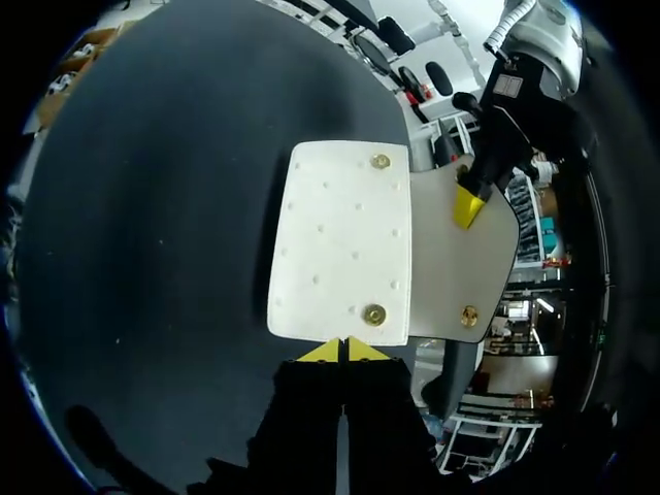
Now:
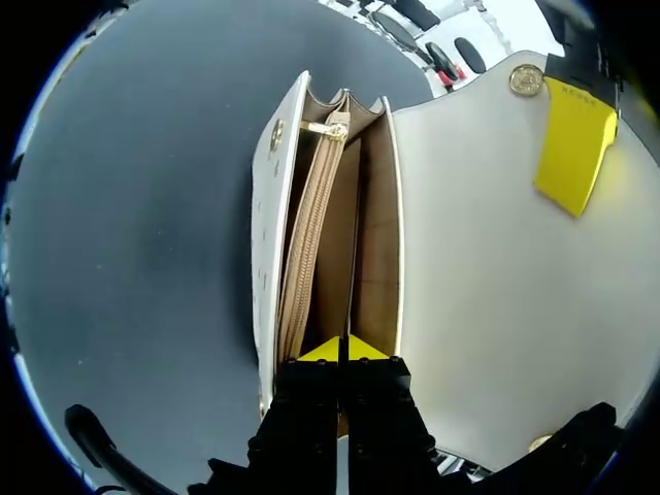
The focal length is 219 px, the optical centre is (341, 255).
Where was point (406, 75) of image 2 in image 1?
[383, 104]
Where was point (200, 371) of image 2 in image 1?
[249, 336]
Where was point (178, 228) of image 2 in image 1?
[240, 216]
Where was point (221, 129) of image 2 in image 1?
[267, 146]
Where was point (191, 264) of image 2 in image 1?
[249, 245]
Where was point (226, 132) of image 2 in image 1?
[271, 149]
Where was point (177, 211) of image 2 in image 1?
[239, 204]
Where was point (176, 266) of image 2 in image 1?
[238, 246]
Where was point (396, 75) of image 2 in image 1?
[379, 108]
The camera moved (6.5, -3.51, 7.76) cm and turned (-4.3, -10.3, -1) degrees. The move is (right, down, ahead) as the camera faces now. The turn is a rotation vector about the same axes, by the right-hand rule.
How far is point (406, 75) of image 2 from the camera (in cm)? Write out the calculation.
Match in image 1: (383, 104)
Lens distortion: too large to triangulate
Depth by eye ≈ 33.7 cm
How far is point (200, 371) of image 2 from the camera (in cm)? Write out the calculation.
Match in image 1: (249, 336)
Lens distortion: too large to triangulate
Depth by eye ≈ 14.1 cm
